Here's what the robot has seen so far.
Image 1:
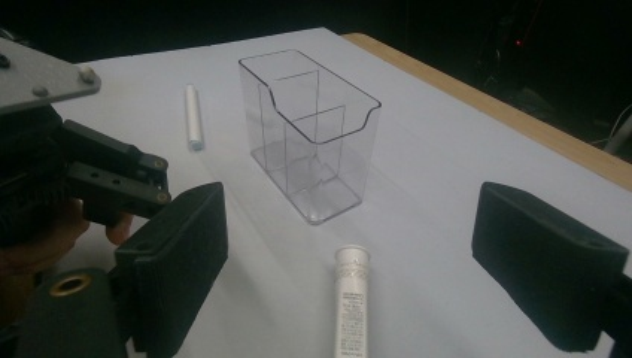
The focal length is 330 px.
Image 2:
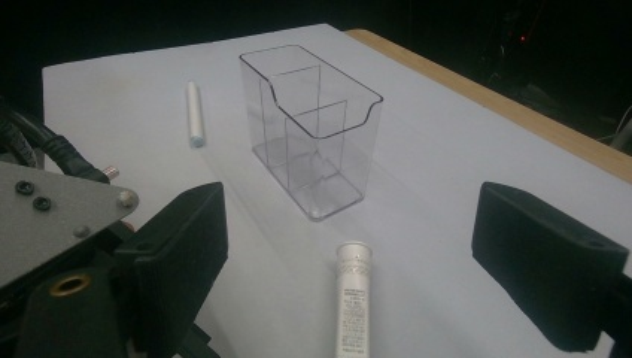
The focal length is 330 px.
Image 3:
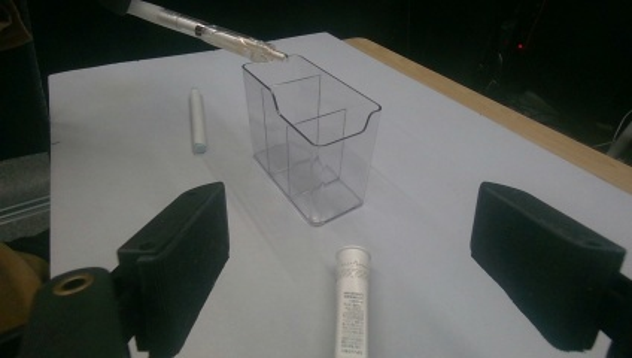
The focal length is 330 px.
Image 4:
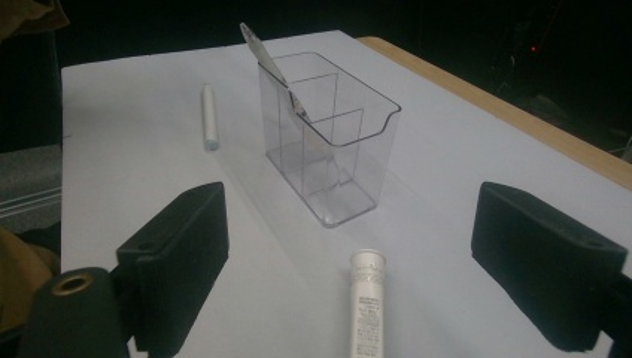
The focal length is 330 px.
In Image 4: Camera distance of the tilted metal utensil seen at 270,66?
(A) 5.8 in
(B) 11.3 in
(B) 11.3 in

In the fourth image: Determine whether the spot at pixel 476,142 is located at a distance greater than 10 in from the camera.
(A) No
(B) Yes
(B) Yes

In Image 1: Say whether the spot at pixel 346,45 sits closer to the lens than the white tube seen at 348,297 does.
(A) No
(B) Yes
(A) No

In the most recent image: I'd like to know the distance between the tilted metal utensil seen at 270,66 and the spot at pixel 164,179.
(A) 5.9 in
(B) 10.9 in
(A) 5.9 in

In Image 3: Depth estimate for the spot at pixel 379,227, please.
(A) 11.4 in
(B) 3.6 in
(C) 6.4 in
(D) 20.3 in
(A) 11.4 in

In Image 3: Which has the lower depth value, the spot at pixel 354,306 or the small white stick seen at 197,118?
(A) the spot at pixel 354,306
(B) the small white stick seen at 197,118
(A) the spot at pixel 354,306

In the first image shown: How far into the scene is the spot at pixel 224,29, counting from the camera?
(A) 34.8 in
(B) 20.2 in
(A) 34.8 in

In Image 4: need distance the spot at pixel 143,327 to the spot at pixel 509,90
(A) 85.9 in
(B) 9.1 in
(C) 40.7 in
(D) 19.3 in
(A) 85.9 in

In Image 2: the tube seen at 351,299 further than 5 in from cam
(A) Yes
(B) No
(A) Yes

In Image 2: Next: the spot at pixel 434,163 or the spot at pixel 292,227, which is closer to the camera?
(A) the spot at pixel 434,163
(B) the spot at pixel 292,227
(B) the spot at pixel 292,227

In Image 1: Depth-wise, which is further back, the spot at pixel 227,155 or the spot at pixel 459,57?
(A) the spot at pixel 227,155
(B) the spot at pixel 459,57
(B) the spot at pixel 459,57

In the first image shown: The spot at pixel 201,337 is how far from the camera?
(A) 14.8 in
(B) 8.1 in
(B) 8.1 in

